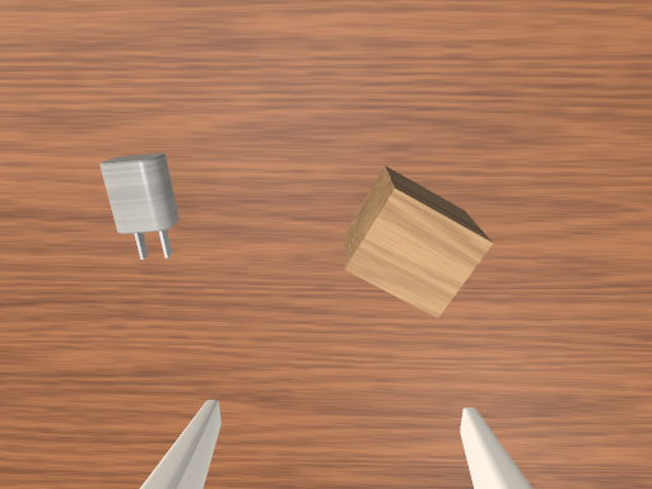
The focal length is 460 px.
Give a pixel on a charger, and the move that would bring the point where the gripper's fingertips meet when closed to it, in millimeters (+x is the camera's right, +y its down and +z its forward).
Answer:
[141, 198], offset (-89, -70, 84)

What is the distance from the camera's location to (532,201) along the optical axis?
0.228 meters

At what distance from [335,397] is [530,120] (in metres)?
0.186

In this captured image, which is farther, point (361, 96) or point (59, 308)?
point (59, 308)

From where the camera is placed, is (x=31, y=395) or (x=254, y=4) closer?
(x=254, y=4)

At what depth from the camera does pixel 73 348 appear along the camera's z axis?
0.269 m

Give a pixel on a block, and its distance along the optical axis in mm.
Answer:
[413,243], 188 mm

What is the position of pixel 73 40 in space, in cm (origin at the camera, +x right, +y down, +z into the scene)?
(-11.6, -9.4, 20.9)

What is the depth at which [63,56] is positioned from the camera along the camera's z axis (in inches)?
8.35

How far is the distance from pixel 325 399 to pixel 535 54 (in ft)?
0.704

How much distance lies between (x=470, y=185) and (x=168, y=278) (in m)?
0.167

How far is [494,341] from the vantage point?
25.7 cm

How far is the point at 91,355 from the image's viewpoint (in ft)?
0.888

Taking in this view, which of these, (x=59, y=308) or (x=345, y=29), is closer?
(x=345, y=29)

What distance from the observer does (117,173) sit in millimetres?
208

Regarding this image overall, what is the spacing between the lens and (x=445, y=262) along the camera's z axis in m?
0.190

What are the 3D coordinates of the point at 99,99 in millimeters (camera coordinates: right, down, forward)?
(-108, -69, 218)

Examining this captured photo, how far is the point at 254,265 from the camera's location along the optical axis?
246 mm

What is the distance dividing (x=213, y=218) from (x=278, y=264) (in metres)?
0.042
